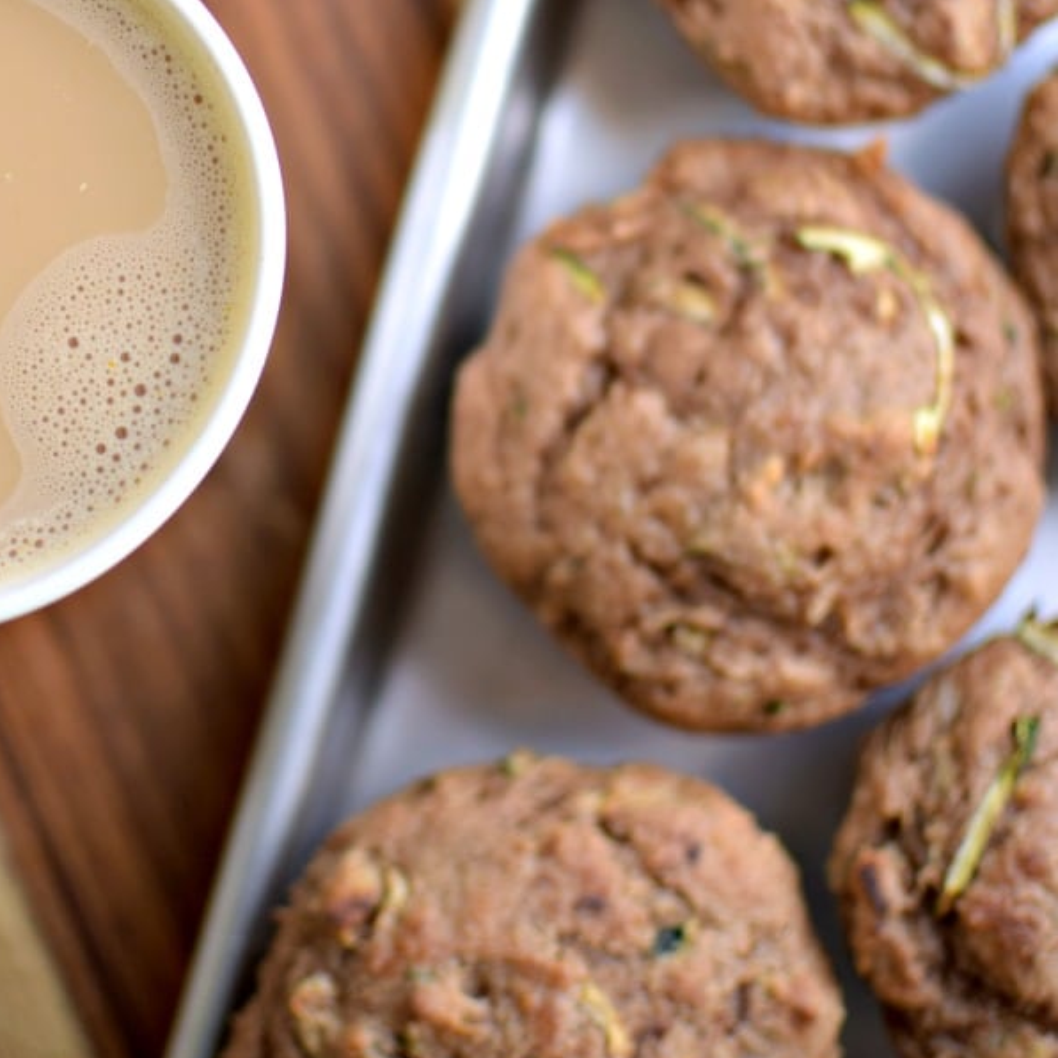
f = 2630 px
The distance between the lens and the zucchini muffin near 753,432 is 31.8 cm.
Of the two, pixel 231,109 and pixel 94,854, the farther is pixel 94,854.
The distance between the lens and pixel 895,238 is 32.9 cm.
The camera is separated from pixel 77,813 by 34.3 cm.
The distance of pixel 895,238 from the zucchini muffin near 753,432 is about 3.3 cm.
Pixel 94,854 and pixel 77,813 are 0.6 cm apart.
